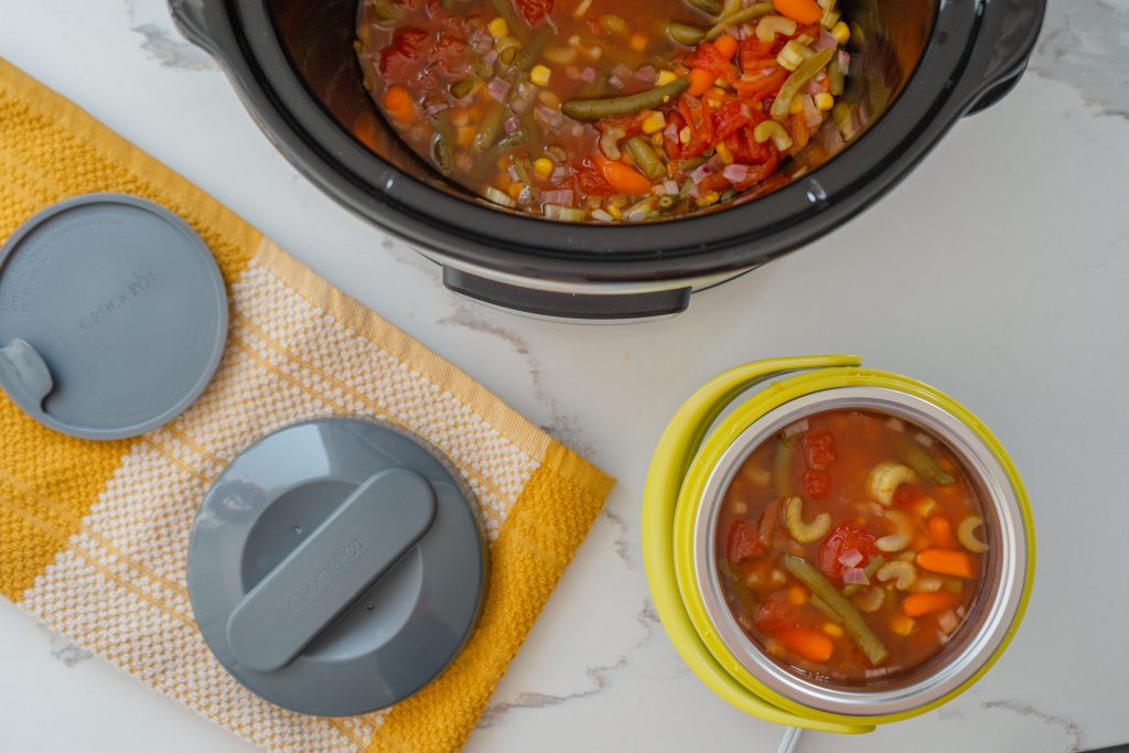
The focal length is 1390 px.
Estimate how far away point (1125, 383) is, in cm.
61.6
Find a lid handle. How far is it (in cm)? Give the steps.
Position in the image: (331, 570)
Edges: (236, 658), (426, 480)
Span in pixels = sqrt((426 - 236)^2 + (658 - 480)^2) = 260 px
Physical span: about 10.9 cm
Distance from the camera = focal length * physical span / span in pixels = 1390 * 10.9 / 260 = 58.3 cm
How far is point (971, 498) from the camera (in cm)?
55.0
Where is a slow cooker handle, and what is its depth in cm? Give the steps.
Position in the image: (567, 300)
Edges: (442, 282), (685, 310)
Span in pixels = sqrt((685 - 442)^2 + (310 - 282)^2) = 245 px
Physical span: about 9.7 cm
Distance from the camera = focal length * physical span / span in pixels = 1390 * 9.7 / 245 = 55.0 cm
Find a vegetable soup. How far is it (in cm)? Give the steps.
Position in the image: (850, 547)
Edges: (850, 411), (852, 685)
Span in pixels = sqrt((852 - 850)^2 + (685 - 411)^2) = 274 px
Physical span: about 10.8 cm
Distance from the camera = focal length * physical span / span in pixels = 1390 * 10.8 / 274 = 54.8 cm
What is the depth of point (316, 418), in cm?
59.9
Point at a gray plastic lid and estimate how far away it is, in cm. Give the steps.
Position in the image: (336, 566)
Edges: (215, 654), (457, 480)
Span in pixels = sqrt((457 - 215)^2 + (654 - 480)^2) = 298 px
Physical span: about 12.6 cm
Distance from the camera = focal length * physical span / span in pixels = 1390 * 12.6 / 298 = 58.8 cm
